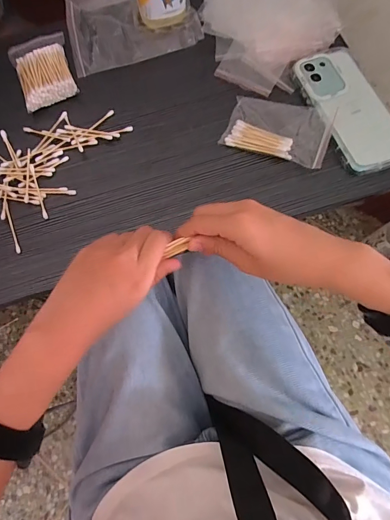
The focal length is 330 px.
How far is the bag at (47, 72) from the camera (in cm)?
44.3
